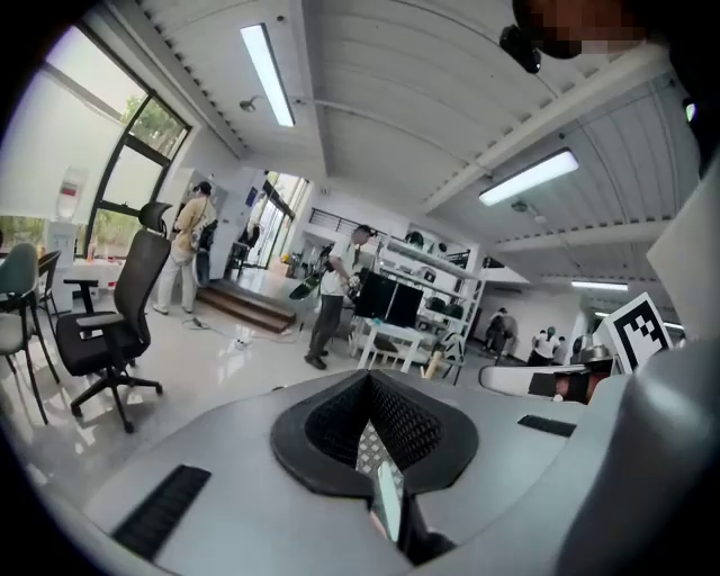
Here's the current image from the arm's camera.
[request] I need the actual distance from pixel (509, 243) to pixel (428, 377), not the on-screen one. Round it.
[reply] 367 centimeters
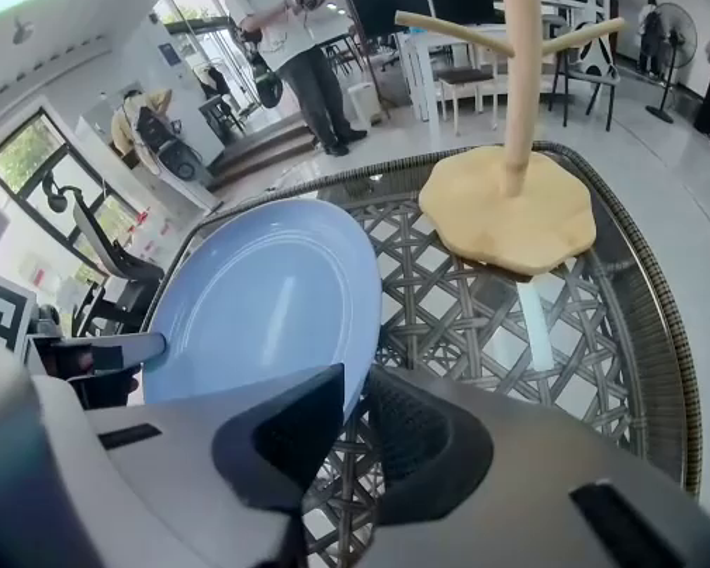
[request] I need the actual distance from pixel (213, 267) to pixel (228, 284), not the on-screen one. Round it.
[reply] 3 centimeters
